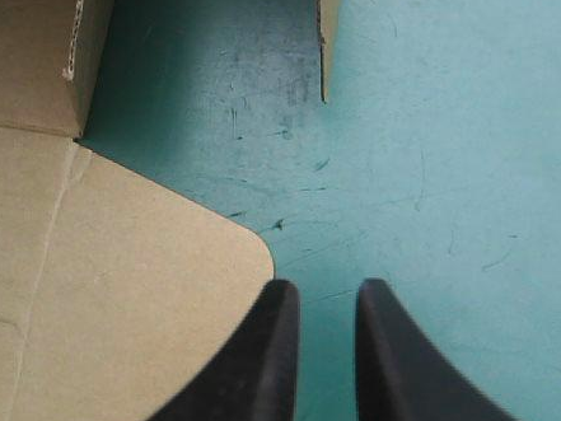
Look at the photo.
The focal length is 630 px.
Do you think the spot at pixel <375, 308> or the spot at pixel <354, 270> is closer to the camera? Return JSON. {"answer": "spot at pixel <375, 308>"}
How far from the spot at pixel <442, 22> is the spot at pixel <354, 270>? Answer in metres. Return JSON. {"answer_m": 0.122}
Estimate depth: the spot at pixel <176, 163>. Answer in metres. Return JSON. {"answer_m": 0.282}
